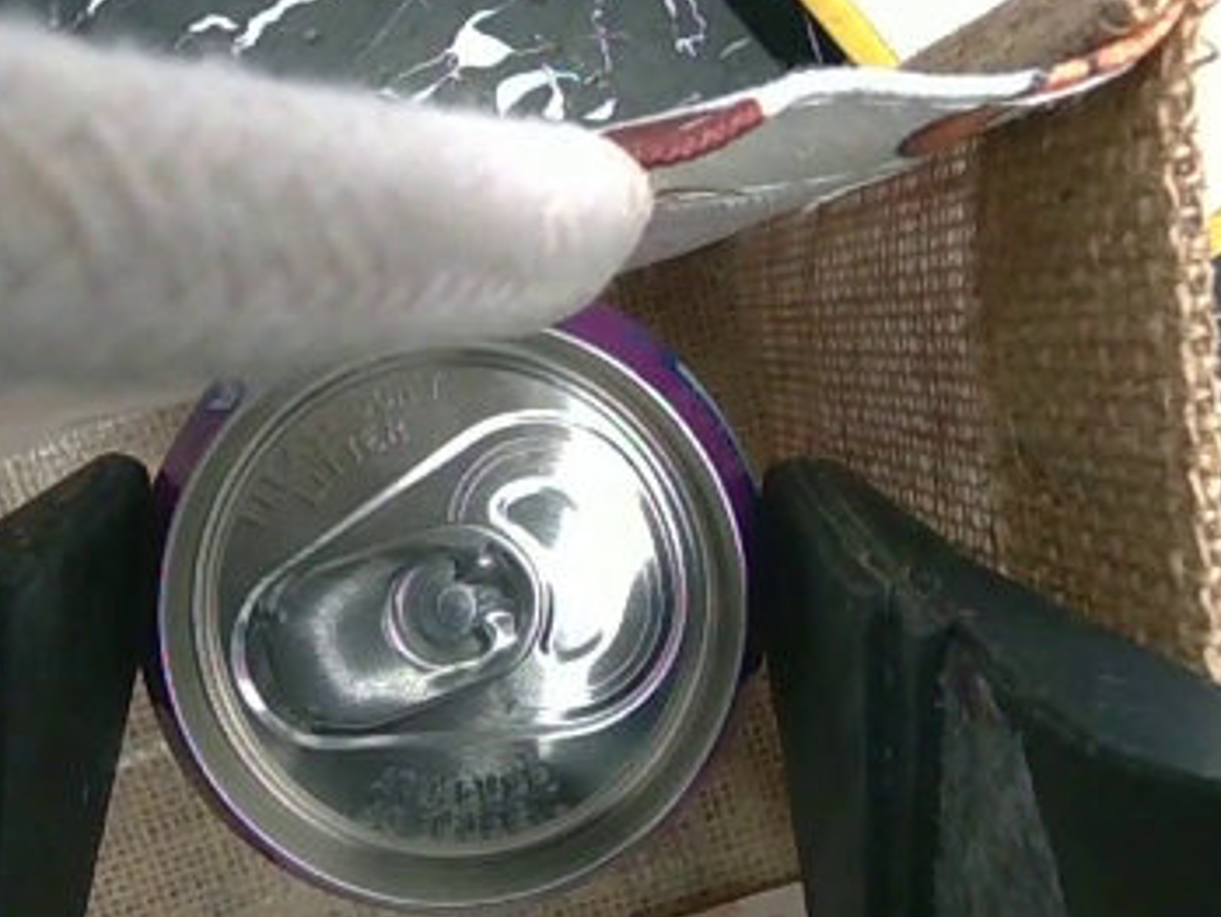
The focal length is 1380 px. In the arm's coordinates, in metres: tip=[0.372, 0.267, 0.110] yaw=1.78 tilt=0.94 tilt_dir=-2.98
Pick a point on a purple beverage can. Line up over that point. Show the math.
Purple beverage can: at (456, 614)
Spot straight below the gripper: (466, 482)
Gap right in the picture ≈ -0.002 m
Gap up in the picture ≈ -0.012 m
Picture right, in the arm's axes = (cos(yaw), sin(yaw)) = (cos(1.78), sin(1.78)) = (-0.208, 0.978)
Picture up, in the arm's axes = (-sin(yaw), cos(yaw)) = (-0.978, -0.208)
Move = gap right × picture right + gap up × picture up = -0.002 × (-0.208, 0.978) + (-0.012) × (-0.978, -0.208) = (0.012, 0.001) m
New position = tip + move = (0.372, 0.267) + (0.012, 0.001) = (0.384, 0.268) m
Distance to move = √(0.012² + 0.001²) = 0.012 m
Lined up before the move (within 0.02 m)? 0.012 < 0.02, so yes
